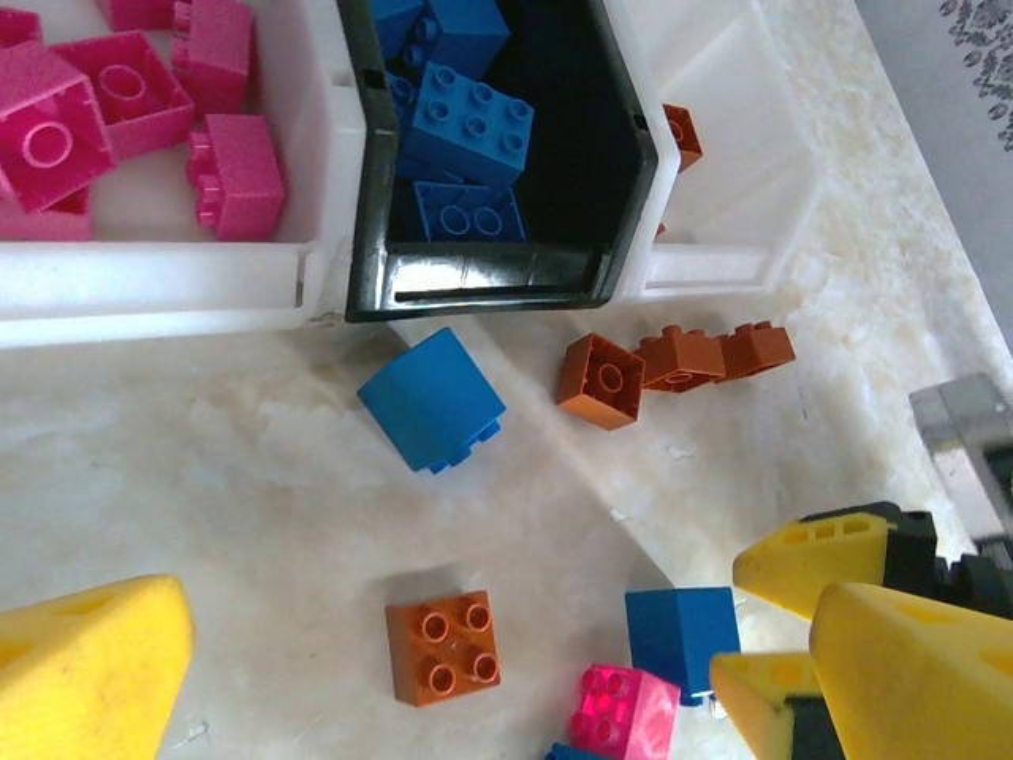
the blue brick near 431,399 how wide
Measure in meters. 0.042 meters
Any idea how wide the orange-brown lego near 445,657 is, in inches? That'd be about 1.4 inches.
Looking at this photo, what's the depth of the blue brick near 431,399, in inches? It's about 8.5 inches away.
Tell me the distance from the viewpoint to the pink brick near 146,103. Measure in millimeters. Close to 209 millimeters.
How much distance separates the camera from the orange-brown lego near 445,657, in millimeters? 205 millimeters or so.
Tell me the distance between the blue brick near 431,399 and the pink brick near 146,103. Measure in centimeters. My estimate is 13.9 centimeters.
